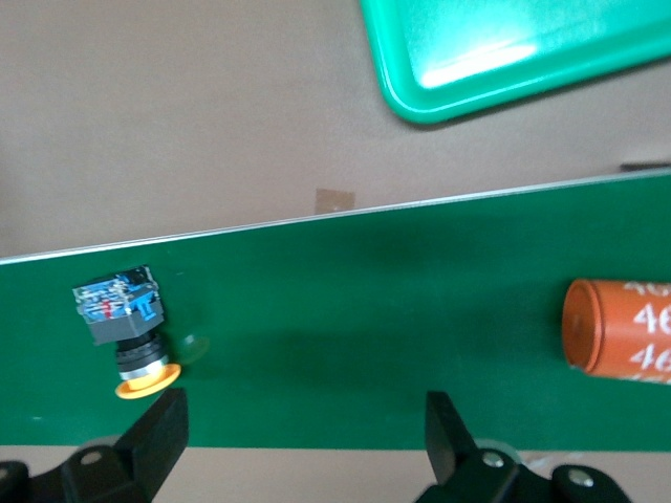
yellow-capped button (x, y)	x=127, y=333
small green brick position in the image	Not in the image
nearest to cam (pixel x=649, y=400|the orange cylinder)	The orange cylinder
dark-green conveyor belt position in the image	x=366, y=315
